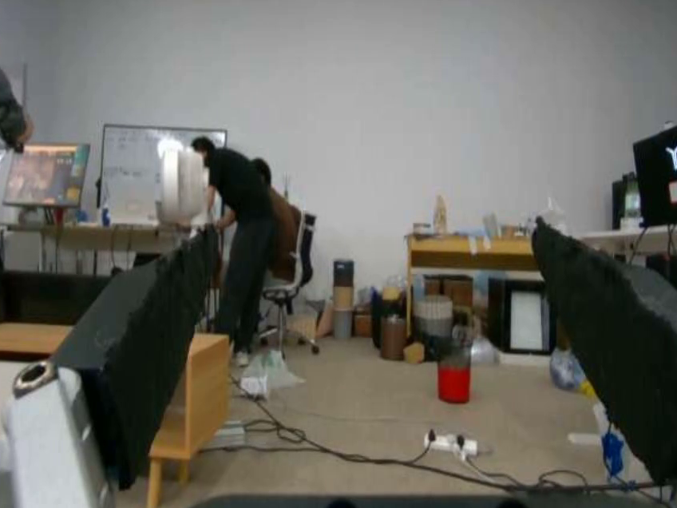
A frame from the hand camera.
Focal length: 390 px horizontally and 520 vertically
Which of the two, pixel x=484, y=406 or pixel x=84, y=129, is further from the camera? pixel x=84, y=129
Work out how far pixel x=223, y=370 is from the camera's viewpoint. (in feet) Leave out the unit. 4.7
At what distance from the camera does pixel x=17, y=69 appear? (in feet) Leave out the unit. 14.9
